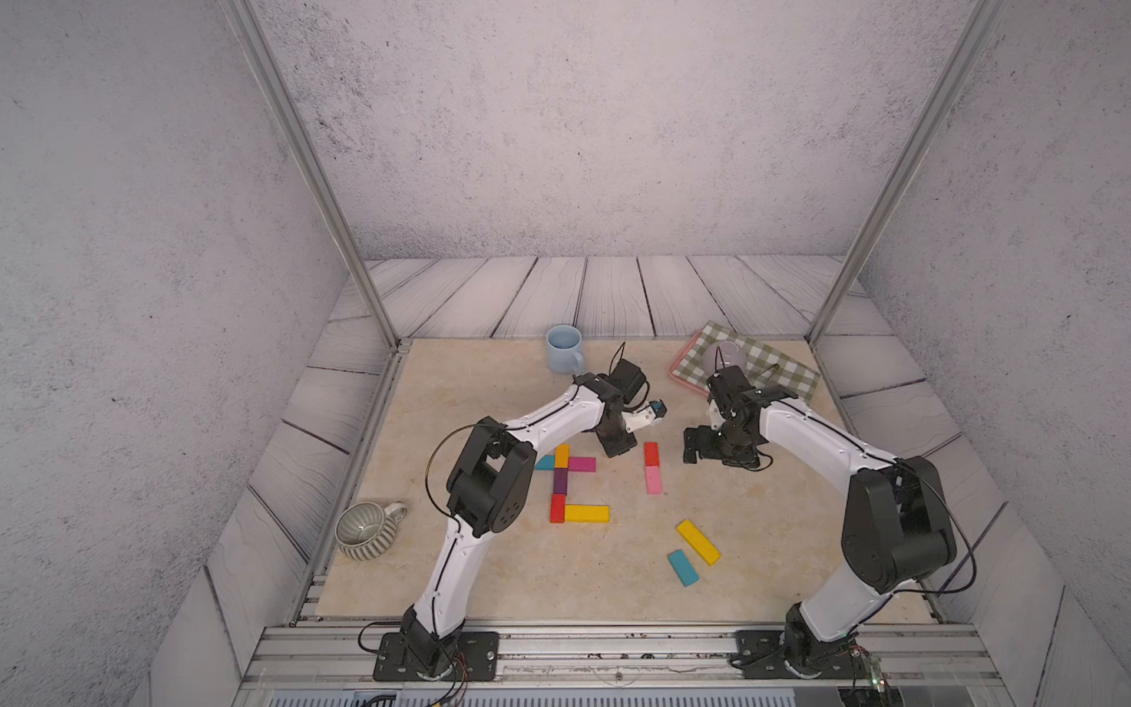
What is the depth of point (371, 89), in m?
0.81
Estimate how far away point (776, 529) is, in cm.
89.1
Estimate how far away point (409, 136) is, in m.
0.87
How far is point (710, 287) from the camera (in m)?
1.16
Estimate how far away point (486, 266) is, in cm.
110.4
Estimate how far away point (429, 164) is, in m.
0.91
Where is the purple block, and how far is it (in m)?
(560, 474), 0.962 m
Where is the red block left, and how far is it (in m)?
(557, 501), 0.937 m
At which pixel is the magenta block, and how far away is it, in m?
(577, 464), 0.984 m
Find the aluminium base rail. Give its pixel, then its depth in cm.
(529, 655), 75.9 cm
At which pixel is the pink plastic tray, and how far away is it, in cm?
(689, 347), 120.7 cm
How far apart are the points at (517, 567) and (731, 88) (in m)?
0.97
